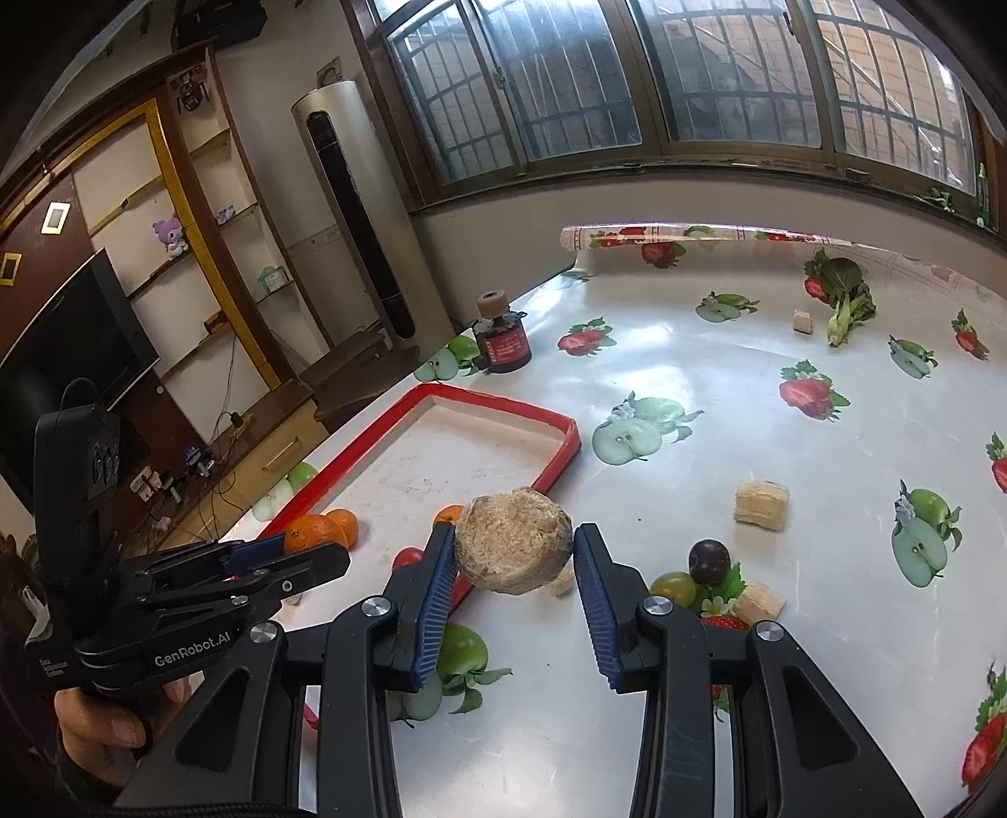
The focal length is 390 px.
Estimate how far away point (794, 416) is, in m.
0.272
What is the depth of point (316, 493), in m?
0.348
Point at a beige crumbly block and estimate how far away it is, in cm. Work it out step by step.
Position in the image: (513, 549)
Edge pixels: (514, 490), (514, 595)
Size in pixels = 595 - 490 = 105 px
Real size ≈ 3.3 cm
Distance from the camera = focal length × real size / size in pixels = 390 × 3.3 / 105 = 12.3 cm
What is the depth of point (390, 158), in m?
1.620
